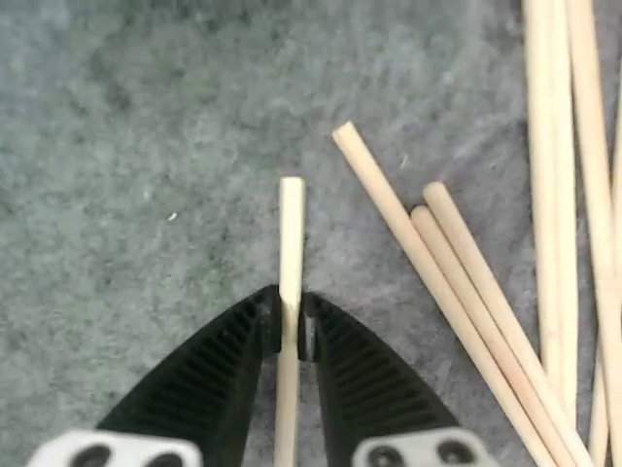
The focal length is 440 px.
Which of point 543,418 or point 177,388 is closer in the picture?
point 177,388

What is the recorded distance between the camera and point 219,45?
0.099 meters

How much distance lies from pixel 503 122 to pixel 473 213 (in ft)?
0.083

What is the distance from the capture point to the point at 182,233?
11.1 centimetres

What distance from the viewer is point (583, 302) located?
13.8 cm

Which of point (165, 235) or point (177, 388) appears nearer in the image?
point (177, 388)

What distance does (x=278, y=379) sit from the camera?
12.8cm

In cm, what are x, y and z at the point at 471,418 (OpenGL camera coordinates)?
(5.0, -6.1, -14.5)

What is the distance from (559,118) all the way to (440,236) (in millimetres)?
44

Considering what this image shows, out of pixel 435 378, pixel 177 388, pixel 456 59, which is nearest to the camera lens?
pixel 177 388

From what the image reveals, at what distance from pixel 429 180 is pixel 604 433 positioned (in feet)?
0.386

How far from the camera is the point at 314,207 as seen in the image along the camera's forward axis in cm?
11.4

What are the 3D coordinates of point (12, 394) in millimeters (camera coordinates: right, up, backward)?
(-82, -43, -117)

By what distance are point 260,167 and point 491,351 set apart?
0.305 ft

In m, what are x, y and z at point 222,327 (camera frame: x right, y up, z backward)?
(-0.023, -0.022, -0.104)

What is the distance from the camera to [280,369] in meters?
0.126

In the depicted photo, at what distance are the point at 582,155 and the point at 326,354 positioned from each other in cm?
8.9

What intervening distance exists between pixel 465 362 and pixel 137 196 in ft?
0.350

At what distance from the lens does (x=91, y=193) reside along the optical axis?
0.343ft

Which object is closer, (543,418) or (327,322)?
(327,322)

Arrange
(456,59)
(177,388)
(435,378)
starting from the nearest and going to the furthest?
(177,388) → (456,59) → (435,378)

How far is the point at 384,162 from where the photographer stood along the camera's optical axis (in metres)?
0.114

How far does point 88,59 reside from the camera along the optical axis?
0.316 ft
